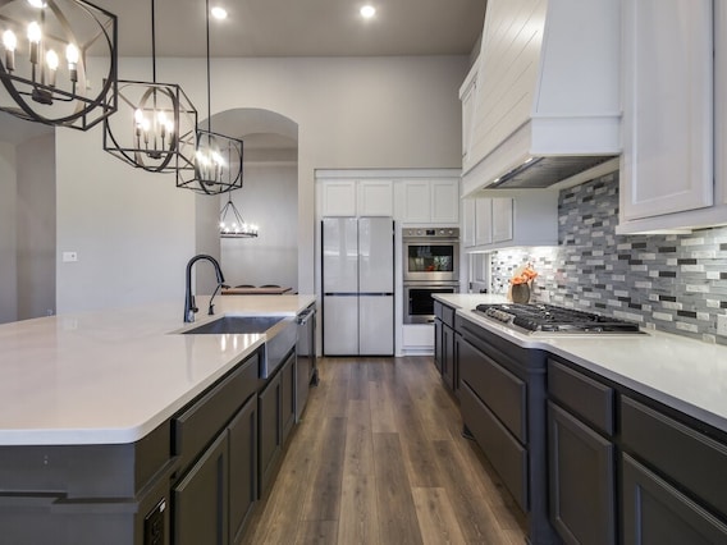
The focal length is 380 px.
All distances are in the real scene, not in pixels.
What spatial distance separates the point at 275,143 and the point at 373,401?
6227 mm

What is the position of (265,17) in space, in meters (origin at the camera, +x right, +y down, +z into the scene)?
(-1.06, -2.75, 4.09)

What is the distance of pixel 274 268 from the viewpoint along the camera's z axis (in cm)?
868

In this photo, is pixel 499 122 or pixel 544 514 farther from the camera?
pixel 499 122

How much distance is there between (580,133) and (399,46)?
3820 millimetres

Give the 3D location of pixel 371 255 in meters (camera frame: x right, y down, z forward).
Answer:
(0.10, -0.22, 4.85)

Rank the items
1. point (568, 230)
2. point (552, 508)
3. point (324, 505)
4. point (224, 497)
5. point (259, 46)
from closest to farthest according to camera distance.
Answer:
point (224, 497) → point (552, 508) → point (324, 505) → point (568, 230) → point (259, 46)

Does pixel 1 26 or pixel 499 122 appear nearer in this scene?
pixel 1 26

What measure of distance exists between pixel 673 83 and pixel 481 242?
2.25 meters

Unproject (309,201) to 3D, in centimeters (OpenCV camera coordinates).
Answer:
(-71, -91, 491)

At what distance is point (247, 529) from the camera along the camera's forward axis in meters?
1.55

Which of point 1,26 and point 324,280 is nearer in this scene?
point 1,26

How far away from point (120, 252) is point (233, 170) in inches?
160

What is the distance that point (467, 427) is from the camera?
2.63 metres

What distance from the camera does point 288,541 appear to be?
165 cm

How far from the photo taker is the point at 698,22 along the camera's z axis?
1205 mm

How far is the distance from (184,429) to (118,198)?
4.92 metres

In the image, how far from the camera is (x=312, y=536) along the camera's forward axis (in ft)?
5.51

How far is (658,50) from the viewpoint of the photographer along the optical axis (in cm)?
140

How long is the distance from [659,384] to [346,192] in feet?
14.1

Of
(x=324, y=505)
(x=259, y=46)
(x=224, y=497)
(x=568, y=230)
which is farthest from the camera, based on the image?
(x=259, y=46)

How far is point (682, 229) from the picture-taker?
1444 mm

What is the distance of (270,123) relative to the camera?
17.4 ft
